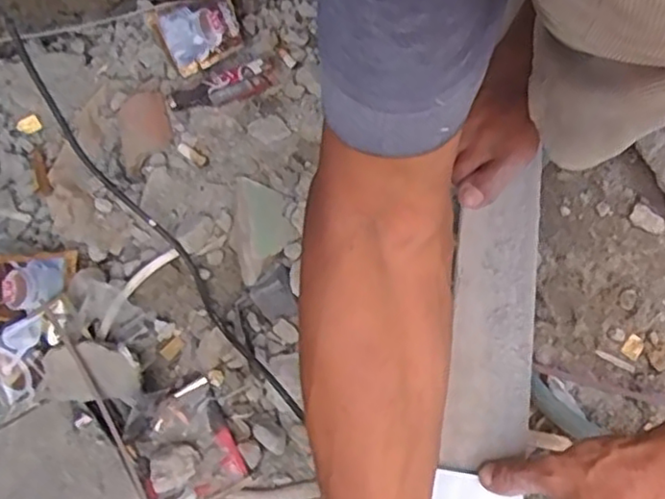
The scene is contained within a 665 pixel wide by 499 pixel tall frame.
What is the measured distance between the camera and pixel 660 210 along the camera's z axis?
64.6 cm

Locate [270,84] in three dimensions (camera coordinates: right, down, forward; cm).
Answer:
(-6.4, -17.4, 68.8)

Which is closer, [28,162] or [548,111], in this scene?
[548,111]

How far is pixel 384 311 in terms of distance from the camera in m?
0.328

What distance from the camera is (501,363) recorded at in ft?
1.753

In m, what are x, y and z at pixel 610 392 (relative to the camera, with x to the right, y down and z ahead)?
(0.259, 0.133, 0.600)

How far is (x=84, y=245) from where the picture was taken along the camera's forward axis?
2.188 feet

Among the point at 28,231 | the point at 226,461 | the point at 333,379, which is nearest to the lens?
the point at 333,379

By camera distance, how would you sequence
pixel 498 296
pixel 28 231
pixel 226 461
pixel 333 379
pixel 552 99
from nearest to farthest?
1. pixel 333 379
2. pixel 552 99
3. pixel 498 296
4. pixel 226 461
5. pixel 28 231

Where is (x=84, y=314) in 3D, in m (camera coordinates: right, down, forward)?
(-0.236, 0.062, 0.636)

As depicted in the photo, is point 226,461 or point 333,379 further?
point 226,461

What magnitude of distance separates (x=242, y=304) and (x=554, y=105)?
0.341 metres

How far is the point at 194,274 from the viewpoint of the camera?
2.145ft

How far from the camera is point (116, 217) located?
669mm

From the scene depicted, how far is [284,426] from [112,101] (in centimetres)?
36.8

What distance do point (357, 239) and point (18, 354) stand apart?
1.440 feet

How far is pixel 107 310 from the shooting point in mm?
641

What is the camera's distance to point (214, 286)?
652 mm

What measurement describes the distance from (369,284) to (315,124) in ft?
1.251

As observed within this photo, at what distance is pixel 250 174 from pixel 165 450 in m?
0.273

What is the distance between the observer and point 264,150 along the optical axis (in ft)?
2.176

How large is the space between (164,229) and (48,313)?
0.133m

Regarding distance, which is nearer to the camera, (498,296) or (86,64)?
(498,296)
